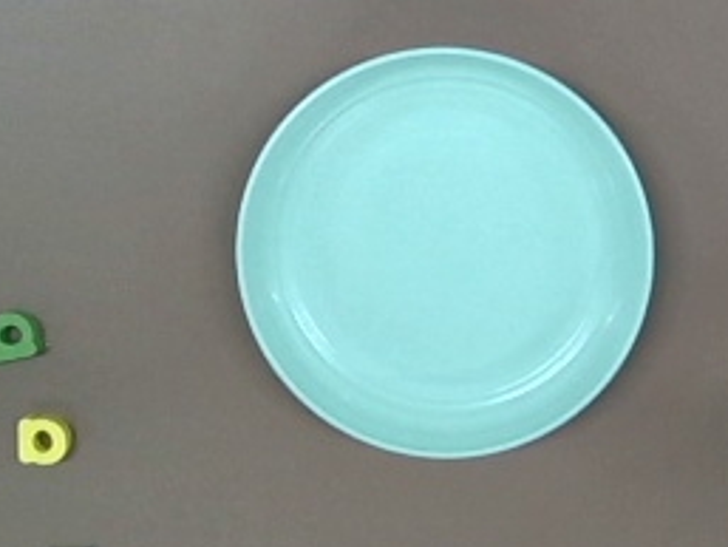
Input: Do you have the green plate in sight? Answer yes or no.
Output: yes
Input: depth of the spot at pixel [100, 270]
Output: approximately 57.5 cm
